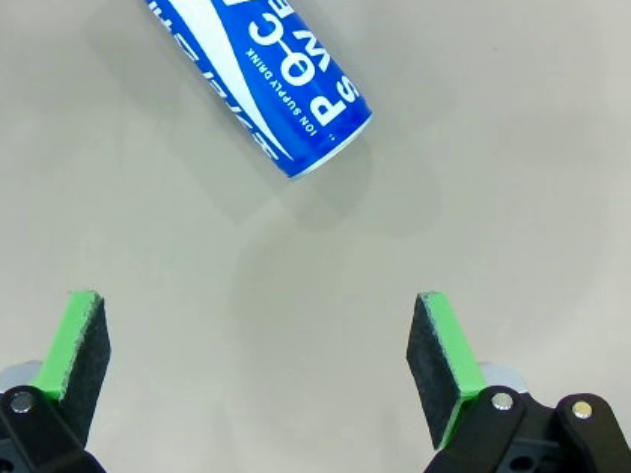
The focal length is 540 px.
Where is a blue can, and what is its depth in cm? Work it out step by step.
Position in the image: (247, 62)
Opposite edges: (199, 72), (287, 1)
Size in pixels = √((287 − 199)² + (72 − 1)²) = 113 px
True size ≈ 5.1 cm
Depth = focal length × true size / size in pixels = 540 × 5.1 / 113 = 24.4 cm
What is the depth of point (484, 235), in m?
0.289
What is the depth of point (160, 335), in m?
0.286
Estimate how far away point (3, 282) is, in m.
0.280
